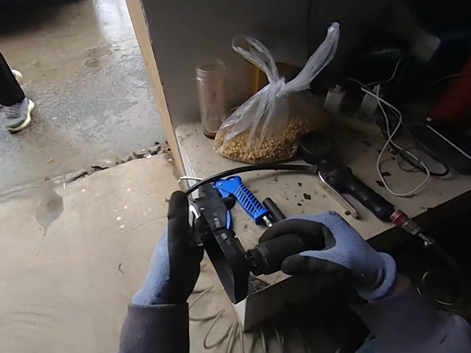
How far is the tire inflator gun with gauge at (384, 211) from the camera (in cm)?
52.2
